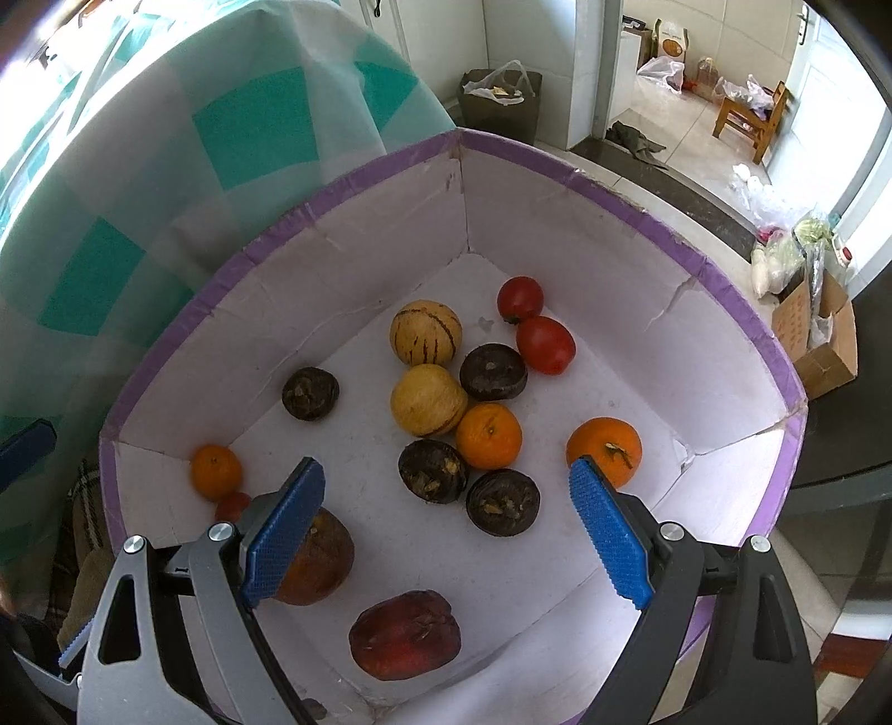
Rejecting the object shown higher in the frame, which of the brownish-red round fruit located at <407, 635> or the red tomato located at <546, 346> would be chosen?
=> the brownish-red round fruit
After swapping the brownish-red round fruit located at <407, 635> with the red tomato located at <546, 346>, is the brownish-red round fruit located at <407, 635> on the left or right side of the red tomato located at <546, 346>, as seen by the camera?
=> right
